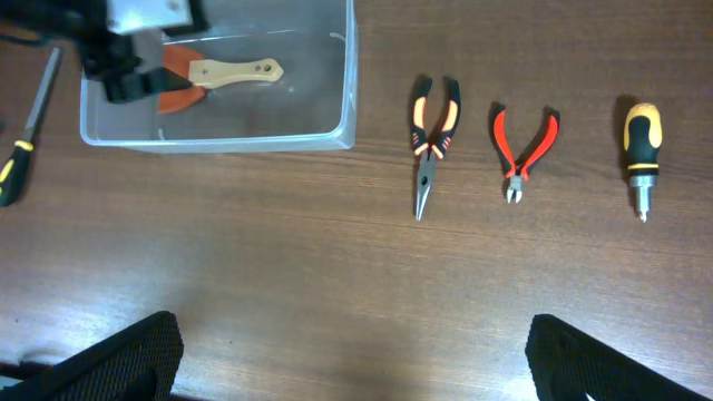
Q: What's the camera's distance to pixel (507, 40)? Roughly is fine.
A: about 0.43 metres
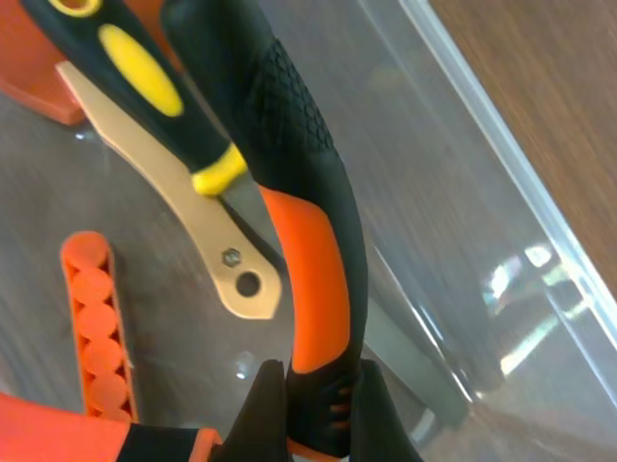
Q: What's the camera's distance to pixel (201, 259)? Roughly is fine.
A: about 0.19 metres
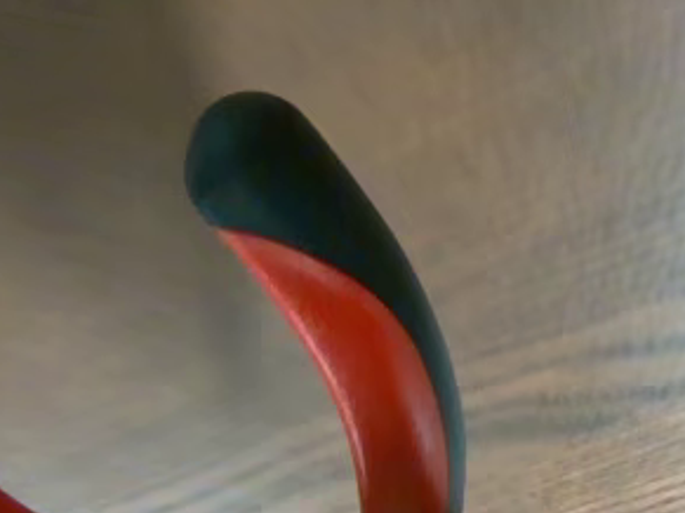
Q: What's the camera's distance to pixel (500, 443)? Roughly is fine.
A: about 0.15 metres
